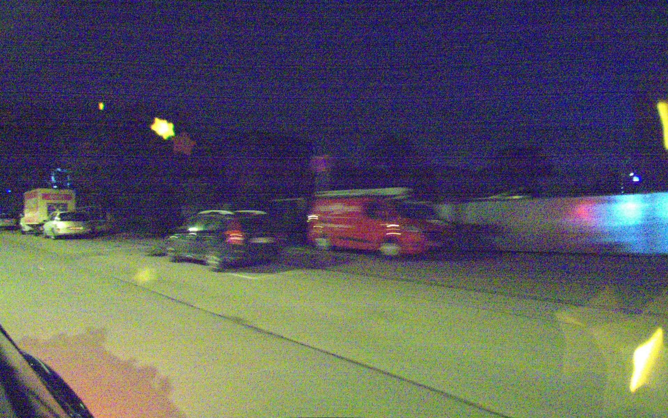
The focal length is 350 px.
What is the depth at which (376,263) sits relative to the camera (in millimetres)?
9726

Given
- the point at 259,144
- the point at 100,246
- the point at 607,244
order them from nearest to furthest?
the point at 607,244 → the point at 100,246 → the point at 259,144

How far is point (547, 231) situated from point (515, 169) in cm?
3100

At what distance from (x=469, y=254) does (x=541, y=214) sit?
2812 millimetres

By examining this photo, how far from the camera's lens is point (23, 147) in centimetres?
3737

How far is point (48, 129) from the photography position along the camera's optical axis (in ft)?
134

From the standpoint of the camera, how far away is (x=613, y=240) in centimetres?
1110

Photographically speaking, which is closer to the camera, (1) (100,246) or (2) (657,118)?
(1) (100,246)

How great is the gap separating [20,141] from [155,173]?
32306 millimetres

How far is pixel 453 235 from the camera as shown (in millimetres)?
13597

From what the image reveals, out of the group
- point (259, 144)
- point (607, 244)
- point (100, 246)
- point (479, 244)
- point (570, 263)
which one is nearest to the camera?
point (570, 263)

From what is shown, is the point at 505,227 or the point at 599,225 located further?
the point at 505,227

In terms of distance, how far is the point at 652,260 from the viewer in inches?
388

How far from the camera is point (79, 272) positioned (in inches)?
352

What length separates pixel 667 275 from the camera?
24.7 ft

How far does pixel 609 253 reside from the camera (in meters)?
11.6

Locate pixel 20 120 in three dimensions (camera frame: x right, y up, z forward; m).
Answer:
(-35.73, 9.81, 40.18)

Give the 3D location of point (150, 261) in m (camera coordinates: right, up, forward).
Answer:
(-5.67, -1.66, 11.07)

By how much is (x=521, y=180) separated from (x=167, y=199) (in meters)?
37.9

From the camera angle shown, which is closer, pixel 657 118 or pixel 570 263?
pixel 570 263

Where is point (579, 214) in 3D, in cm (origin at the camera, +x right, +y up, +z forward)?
(840, -22, 1165)

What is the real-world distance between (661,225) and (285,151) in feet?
114

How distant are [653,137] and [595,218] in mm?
18576
